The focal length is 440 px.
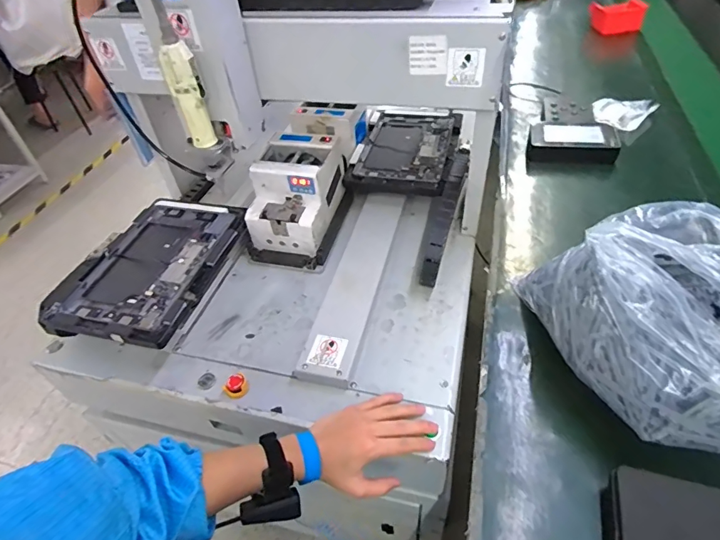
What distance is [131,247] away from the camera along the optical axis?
2.341 feet

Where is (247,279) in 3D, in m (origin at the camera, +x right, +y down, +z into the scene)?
(-0.197, 0.017, 0.763)

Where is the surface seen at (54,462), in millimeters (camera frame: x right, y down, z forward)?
(-248, 156, 353)

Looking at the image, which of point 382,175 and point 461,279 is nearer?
point 461,279

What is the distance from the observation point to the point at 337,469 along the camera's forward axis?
1.682ft

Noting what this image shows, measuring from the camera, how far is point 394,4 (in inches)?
22.93

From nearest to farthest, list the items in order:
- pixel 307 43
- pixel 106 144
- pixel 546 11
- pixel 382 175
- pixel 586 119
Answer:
pixel 307 43, pixel 382 175, pixel 586 119, pixel 546 11, pixel 106 144

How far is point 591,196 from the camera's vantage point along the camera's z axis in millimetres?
830

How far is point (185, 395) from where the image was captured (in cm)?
60.4

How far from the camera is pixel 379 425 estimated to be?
1.728 ft

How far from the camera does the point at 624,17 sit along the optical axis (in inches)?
50.67

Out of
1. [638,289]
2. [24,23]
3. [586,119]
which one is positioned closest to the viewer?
[638,289]

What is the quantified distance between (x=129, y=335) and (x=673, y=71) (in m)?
1.394

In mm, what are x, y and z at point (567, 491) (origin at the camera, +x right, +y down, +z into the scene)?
(221, 236, 464)

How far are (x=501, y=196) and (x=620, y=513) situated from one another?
1.776 ft

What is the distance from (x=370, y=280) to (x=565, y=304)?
30.8 cm

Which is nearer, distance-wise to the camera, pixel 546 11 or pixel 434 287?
pixel 434 287

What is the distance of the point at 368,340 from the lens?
0.652m

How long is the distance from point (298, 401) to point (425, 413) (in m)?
0.171

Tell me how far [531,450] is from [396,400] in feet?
0.561

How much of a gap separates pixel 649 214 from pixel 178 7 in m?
0.618

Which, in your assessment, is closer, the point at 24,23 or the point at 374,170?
the point at 374,170

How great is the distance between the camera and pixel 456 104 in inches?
24.83
